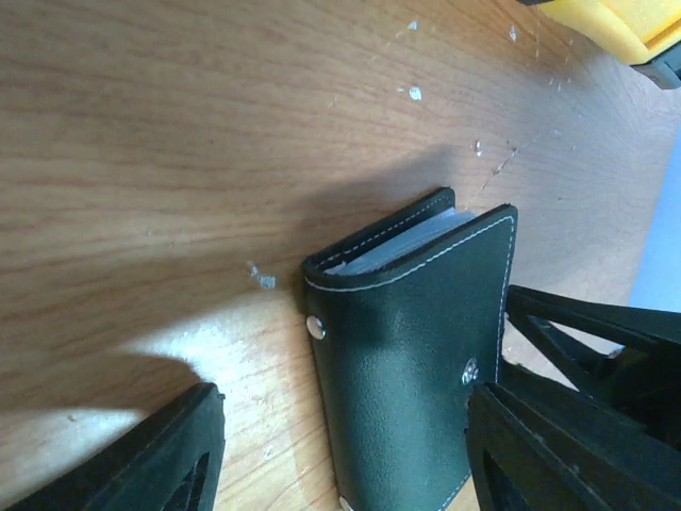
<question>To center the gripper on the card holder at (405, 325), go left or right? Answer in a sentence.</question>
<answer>Relative to the gripper, the card holder is on the right.</answer>
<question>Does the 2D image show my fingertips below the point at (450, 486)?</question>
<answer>No.</answer>
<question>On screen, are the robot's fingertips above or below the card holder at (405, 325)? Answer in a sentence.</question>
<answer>In the photo, the robot's fingertips are below the card holder at (405, 325).</answer>
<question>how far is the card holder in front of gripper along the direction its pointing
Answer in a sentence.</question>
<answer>For the fingertips to be even with the card holder, the arm must advance 18 millimetres.</answer>
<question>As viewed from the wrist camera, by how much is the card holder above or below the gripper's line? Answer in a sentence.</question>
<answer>Viewed through the wrist-mounted camera, the card holder is displaced vertically from the gripper's boresight by 11 millimetres up.</answer>
